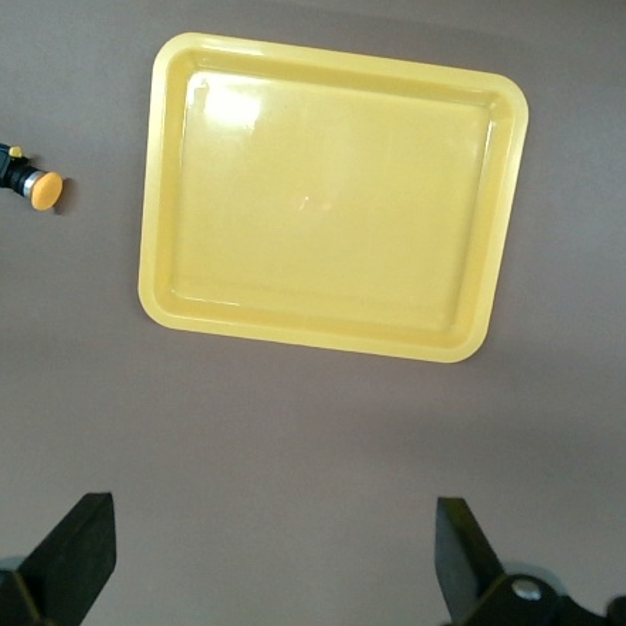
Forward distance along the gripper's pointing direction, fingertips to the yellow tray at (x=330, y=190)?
Still 38 centimetres.
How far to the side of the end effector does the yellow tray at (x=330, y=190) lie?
I'd say 3 centimetres right.
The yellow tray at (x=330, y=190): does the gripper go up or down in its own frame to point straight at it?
It's up.
